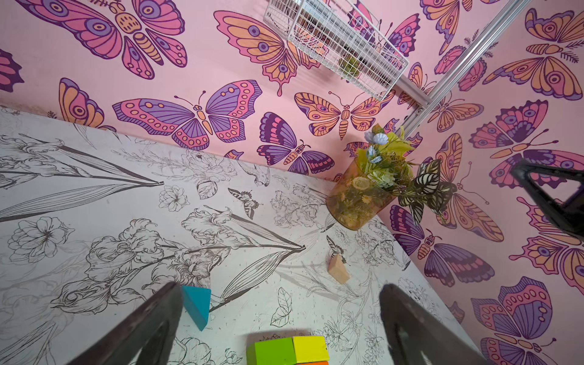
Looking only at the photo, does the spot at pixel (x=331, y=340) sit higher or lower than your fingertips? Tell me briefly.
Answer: The spot at pixel (x=331, y=340) is lower in the photo.
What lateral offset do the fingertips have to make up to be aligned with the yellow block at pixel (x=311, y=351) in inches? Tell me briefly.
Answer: Best guess: 1.7 inches to the right.
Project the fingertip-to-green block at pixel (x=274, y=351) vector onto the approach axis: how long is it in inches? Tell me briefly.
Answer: Roughly 3.5 inches ahead of the tips.
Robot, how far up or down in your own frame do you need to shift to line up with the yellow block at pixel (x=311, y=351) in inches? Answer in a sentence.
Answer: It's 10.4 inches down.
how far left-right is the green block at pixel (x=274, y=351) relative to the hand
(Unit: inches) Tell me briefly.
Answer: Something like 0.4 inches to the left.
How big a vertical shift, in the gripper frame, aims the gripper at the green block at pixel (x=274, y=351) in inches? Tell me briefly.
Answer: 9.3 inches down in the tool frame.
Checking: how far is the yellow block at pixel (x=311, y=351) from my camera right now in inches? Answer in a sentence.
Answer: I'd say 12.0 inches.
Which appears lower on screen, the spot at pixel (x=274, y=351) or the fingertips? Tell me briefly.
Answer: In the photo, the spot at pixel (x=274, y=351) appears lower than the fingertips.
